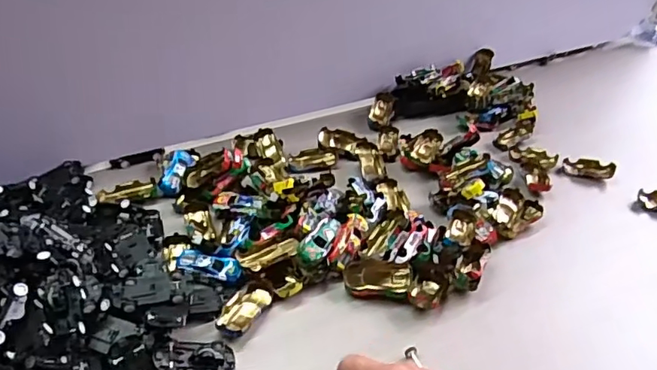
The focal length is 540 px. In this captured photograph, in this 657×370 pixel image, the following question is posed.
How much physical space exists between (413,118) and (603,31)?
0.561 metres

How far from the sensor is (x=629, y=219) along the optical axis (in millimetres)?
648

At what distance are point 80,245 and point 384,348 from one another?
292 millimetres

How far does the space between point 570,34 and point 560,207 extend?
612mm

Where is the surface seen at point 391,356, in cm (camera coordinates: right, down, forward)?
(5.5, 15.0, 47.1)

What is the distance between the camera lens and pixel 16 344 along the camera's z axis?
38.7cm

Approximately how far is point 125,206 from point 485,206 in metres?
0.383

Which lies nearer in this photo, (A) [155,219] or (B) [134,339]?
(B) [134,339]

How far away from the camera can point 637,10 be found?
3.454ft

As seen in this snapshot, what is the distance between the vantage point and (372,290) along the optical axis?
511mm

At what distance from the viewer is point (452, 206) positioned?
0.602 m

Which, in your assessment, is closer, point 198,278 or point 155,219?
point 198,278

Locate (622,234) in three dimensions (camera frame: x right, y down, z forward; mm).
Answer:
(360, 60, 651)

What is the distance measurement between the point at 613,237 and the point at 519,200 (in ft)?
0.476

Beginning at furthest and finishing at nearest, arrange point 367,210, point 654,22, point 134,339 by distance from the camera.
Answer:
point 654,22 → point 367,210 → point 134,339

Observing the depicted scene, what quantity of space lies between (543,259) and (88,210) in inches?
20.80

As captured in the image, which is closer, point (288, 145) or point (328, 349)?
point (328, 349)

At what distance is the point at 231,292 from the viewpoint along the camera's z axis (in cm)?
50.9

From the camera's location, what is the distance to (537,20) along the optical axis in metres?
1.157

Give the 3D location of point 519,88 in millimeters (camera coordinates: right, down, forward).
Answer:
(289, -146, 813)

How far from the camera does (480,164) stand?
2.096ft

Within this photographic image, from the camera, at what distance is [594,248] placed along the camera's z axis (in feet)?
2.165

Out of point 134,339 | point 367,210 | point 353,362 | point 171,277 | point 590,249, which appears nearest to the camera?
point 353,362
